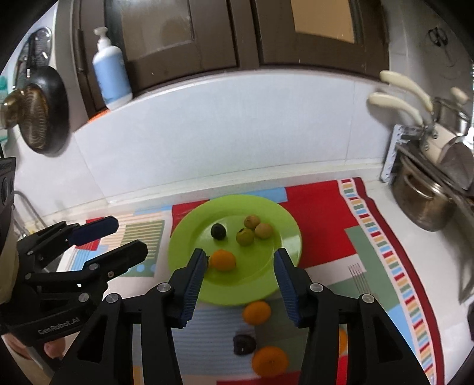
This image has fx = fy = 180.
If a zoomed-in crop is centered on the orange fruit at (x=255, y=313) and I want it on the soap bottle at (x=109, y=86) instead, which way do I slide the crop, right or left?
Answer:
Left.
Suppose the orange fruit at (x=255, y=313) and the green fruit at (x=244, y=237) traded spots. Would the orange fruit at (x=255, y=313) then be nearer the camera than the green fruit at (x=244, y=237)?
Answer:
No.
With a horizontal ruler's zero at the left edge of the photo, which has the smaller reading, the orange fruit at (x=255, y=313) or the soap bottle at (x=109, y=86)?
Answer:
The soap bottle.
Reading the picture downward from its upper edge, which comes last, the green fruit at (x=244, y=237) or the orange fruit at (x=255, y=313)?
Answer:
The orange fruit.
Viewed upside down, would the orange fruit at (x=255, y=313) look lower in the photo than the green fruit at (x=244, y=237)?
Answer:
No.
